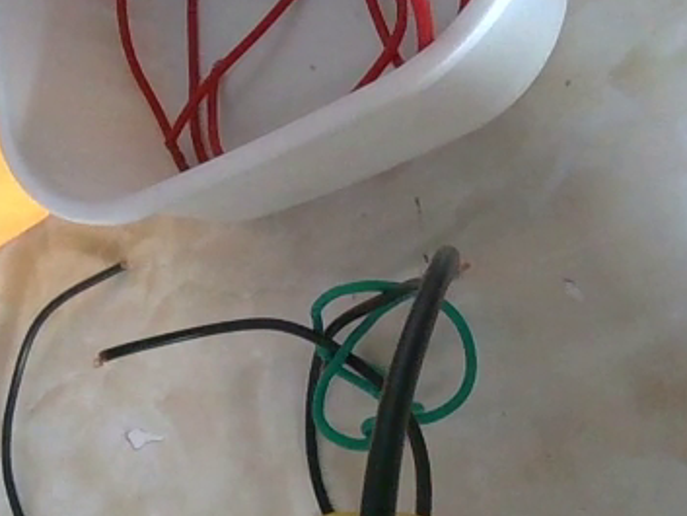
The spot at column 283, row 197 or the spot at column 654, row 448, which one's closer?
the spot at column 654, row 448
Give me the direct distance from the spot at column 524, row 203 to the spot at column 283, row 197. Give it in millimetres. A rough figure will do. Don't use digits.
sixty-six millimetres
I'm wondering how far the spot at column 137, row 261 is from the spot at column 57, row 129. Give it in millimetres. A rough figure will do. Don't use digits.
sixty-two millimetres
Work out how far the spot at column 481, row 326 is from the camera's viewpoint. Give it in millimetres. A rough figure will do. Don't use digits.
two hundred seven millimetres
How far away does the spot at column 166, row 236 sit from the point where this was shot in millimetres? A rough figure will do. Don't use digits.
two hundred sixty-seven millimetres
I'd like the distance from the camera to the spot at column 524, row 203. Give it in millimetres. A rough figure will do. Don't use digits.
two hundred five millimetres
